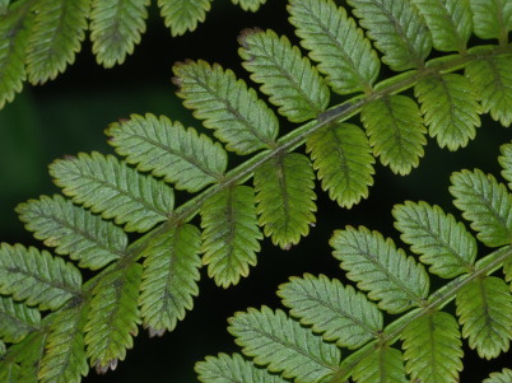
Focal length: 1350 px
- How much distance separates the camera from the green leaflet at pixel x=170, y=150? Roughly is fine. Write numbers in words.
- thirty-one centimetres
- dist the green leaflet at pixel x=170, y=150 to the spot at pixel x=27, y=322? Roughly is fine. Write numbers in words.
- five centimetres
- In this picture, how far from the camera is the fern leaf at pixel x=113, y=190? Roughly is fine. Write numbers in words.
- thirty-one centimetres
- What distance is the spot at pixel x=274, y=66 from the camera at? Roughly is fine. Write numbers in words.
- thirty-two centimetres
- Distance of the spot at pixel x=49, y=368 from the lens? Roughly is fine. Write numbers in words.
- thirty centimetres
- Next, the distance between the fern leaf at pixel x=113, y=190 and the spot at pixel x=274, y=66. Roughly is fine. Write numbers in words.
- five centimetres
